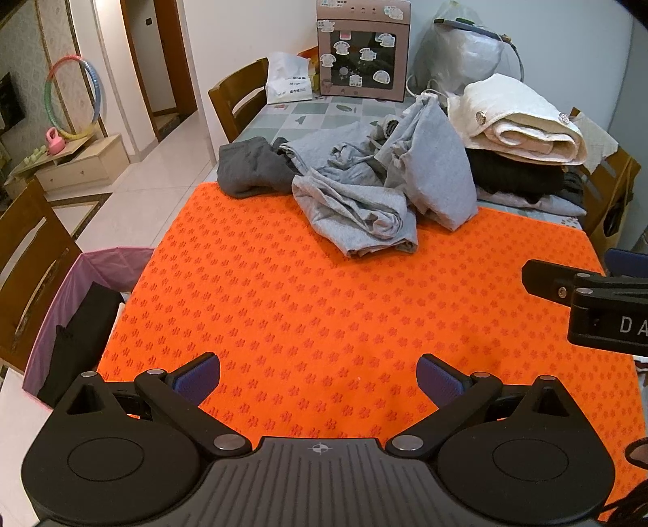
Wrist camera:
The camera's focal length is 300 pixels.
farther from camera (the surface at 369,330 vs the surface at 365,137): surface at 365,137
farther from camera (the surface at 444,239 vs the surface at 359,313): surface at 444,239
distance from the surface at 365,137 to the surface at 359,313 (m): 0.334
distance from the surface at 320,184 to the surface at 375,246 (m): 0.117
camera depth of the surface at 440,200 (m): 0.391
the surface at 320,184 depth value (m): 0.402
